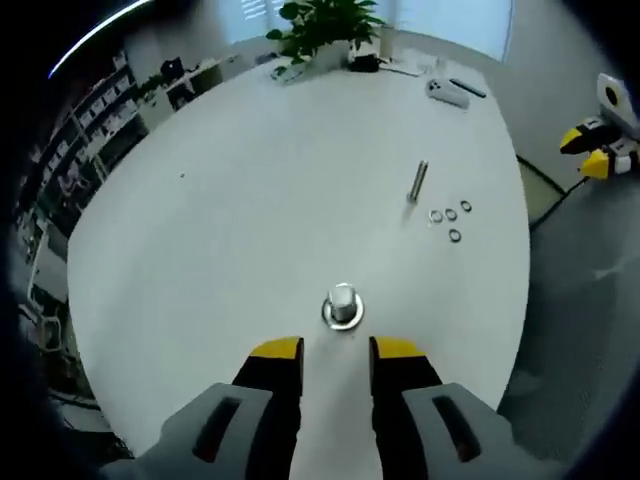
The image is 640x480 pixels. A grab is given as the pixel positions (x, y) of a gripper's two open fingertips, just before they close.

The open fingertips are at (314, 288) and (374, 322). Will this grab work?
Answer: Yes

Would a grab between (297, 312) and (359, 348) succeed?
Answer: No

